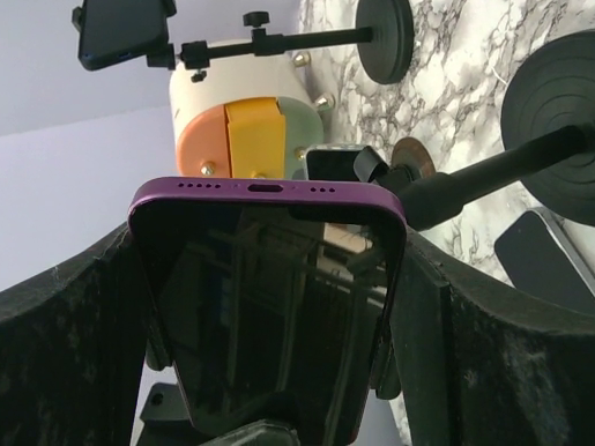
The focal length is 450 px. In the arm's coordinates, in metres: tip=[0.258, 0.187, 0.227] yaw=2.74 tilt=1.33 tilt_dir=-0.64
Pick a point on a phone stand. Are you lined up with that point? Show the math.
Phone stand: pixel (579, 99)
Spot straight below the gripper: right of the image
Gap right in the image ≈ -0.071 m
Gap up in the image ≈ -0.014 m
Image right, in the arm's axes = (cos(yaw), sin(yaw)) = (cos(2.74), sin(2.74)) = (-0.920, 0.391)
Image up, in the arm's axes = (-sin(yaw), cos(yaw)) = (-0.391, -0.920)
Move = gap right * image right + gap up * image up = -0.071 * (-0.920, 0.391) + (-0.014) * (-0.391, -0.920) = (0.071, -0.015) m
Goal = tip + move = (0.258, 0.187) + (0.071, -0.015) = (0.329, 0.172) m
Distance to move = sqrt(0.071^2 + (-0.015)^2) = 0.073 m
Lined up (within 0.02 m)? 0.073 >= 0.02, so no
